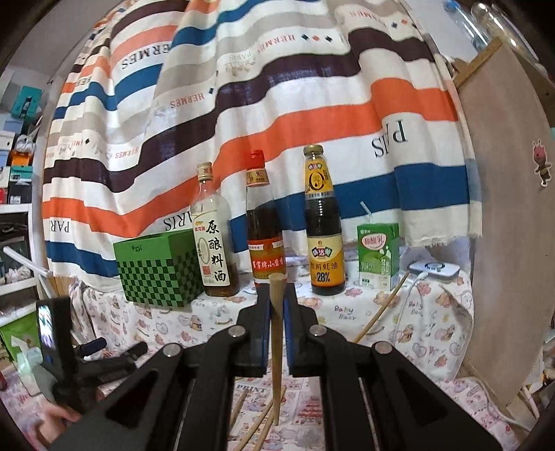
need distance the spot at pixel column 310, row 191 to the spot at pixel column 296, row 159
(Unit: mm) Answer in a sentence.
My estimate is 66 mm.
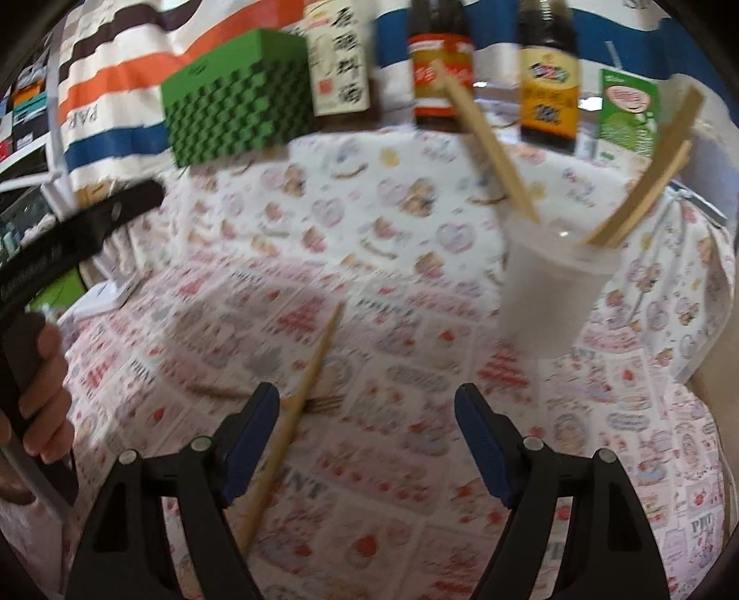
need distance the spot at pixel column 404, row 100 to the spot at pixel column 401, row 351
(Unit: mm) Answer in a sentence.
My estimate is 257 mm.
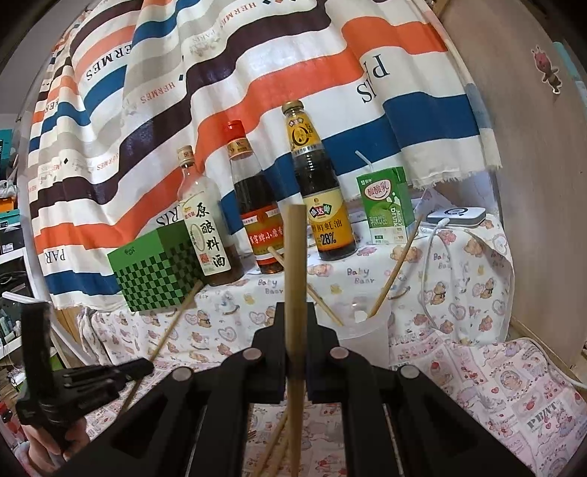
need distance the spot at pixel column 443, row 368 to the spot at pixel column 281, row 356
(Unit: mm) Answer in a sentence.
My estimate is 256 mm.
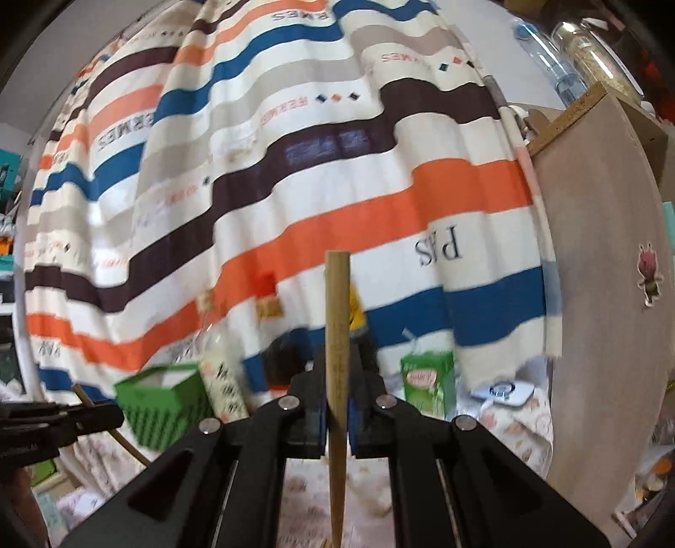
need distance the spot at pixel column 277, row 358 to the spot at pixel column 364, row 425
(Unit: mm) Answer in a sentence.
My estimate is 282 mm.
